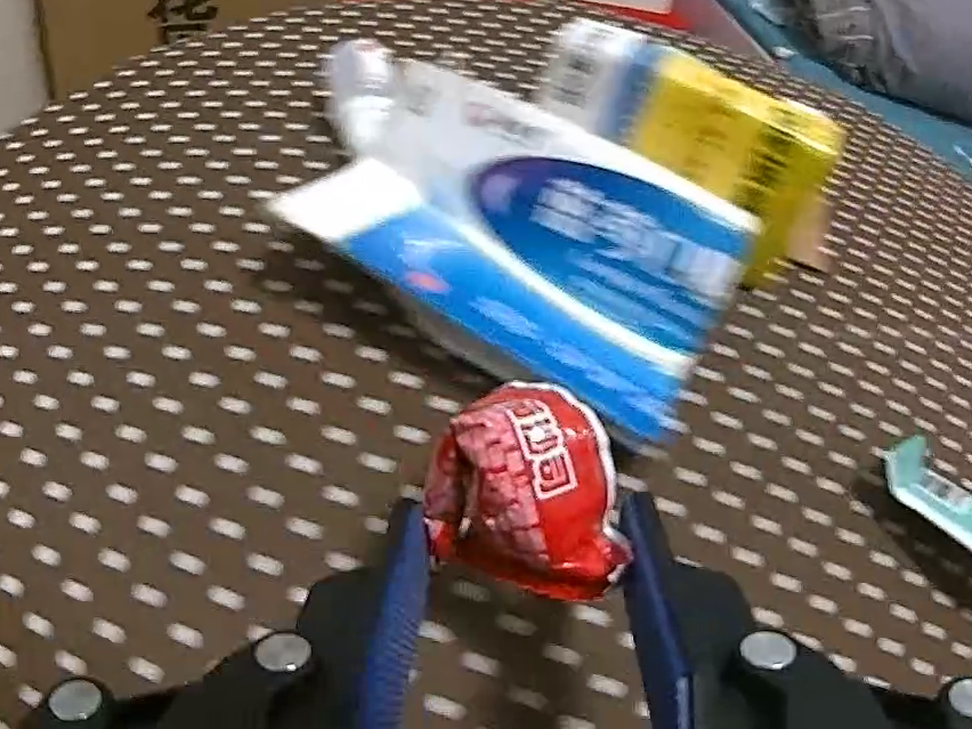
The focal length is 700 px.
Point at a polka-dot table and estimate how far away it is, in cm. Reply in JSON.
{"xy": [58, 401], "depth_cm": 14.9}
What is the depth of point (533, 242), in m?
0.189
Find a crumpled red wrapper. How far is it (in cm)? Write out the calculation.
Position in the image: (528, 492)
Edges: (503, 581), (571, 395)
Size in the image = √((571 − 503)² + (581 − 395)²) = 198 px
Real size ≈ 3.3 cm
Distance from the camera = focal length × real size ÷ size in the image = 700 × 3.3 ÷ 198 = 11.7 cm
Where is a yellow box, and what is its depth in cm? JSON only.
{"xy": [731, 138], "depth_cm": 20.4}
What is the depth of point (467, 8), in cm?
33.1
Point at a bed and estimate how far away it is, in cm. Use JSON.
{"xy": [914, 13], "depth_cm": 105.1}
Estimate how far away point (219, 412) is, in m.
0.159
